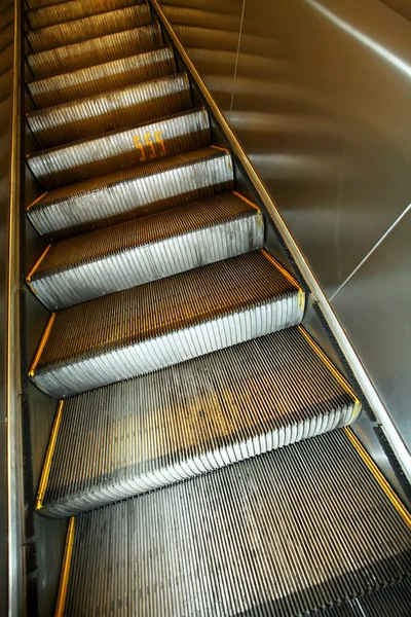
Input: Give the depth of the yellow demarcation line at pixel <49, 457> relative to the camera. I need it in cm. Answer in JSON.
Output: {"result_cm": 128}
